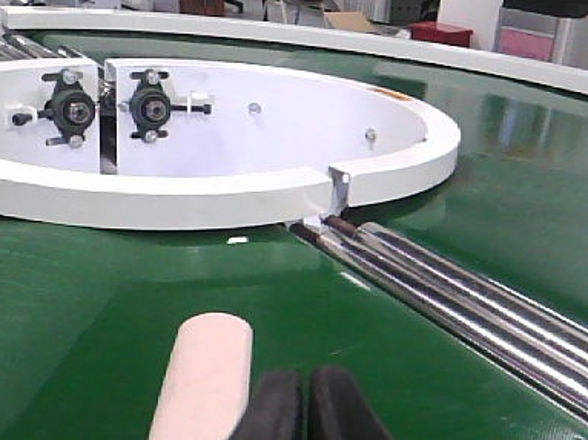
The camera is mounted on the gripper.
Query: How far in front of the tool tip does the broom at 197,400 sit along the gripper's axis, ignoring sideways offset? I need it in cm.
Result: About 17.3 cm
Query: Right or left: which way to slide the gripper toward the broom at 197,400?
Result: Left
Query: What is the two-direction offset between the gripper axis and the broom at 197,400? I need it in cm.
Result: Left 4.3 cm / down 11.0 cm
